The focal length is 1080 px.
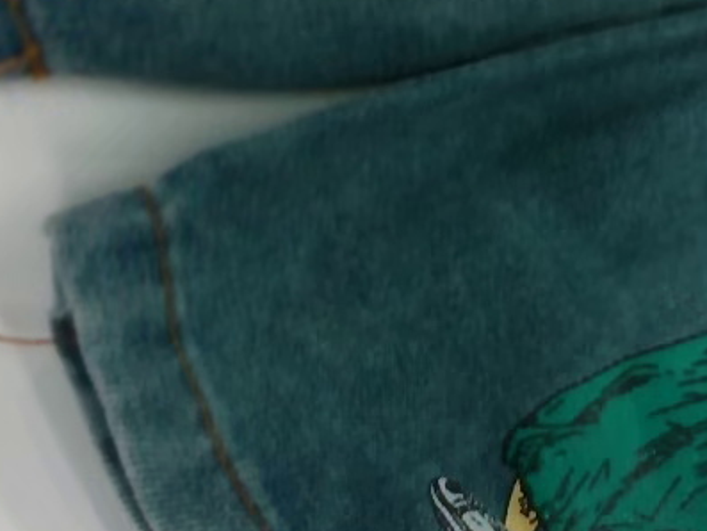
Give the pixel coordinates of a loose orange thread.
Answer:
(24, 341)

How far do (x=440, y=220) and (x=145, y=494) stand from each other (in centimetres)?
6.4

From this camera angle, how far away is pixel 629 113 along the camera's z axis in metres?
0.20

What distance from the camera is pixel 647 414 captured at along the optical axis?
7.14 inches

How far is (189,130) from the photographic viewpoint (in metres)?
0.18

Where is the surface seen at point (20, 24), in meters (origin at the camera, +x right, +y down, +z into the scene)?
(-0.051, -0.037, 0.173)

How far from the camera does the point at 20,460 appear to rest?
0.518ft

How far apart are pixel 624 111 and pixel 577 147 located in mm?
13

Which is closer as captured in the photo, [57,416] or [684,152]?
[57,416]

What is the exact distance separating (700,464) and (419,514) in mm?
52

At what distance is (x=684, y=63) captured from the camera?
20.9 centimetres

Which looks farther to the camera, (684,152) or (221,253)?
(684,152)

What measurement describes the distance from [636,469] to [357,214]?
6.3 cm

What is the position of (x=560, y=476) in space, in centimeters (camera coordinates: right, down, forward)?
(3.4, 3.4, 17.4)

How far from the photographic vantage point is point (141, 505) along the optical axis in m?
0.16

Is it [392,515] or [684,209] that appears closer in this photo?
[392,515]

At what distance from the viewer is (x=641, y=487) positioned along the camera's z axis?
178 mm

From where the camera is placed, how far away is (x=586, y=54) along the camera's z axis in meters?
0.20
